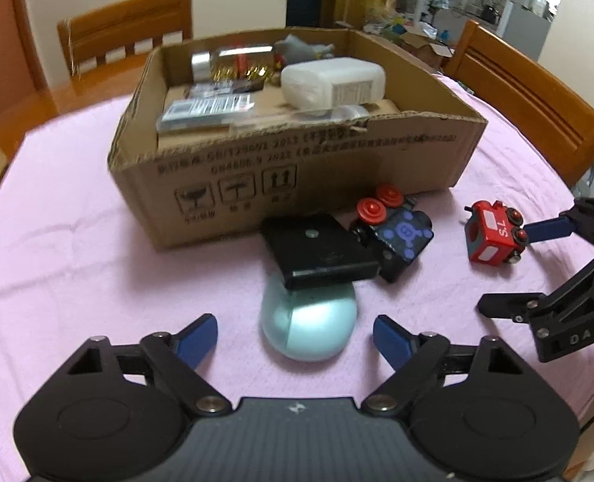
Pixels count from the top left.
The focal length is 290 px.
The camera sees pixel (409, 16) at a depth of 2715 millimeters.
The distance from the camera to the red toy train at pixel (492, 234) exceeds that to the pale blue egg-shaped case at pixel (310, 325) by 36 millimeters.
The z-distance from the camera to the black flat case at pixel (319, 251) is 151 millimeters.
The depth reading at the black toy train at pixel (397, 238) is 164 millimeters.
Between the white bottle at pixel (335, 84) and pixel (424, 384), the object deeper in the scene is the white bottle at pixel (335, 84).
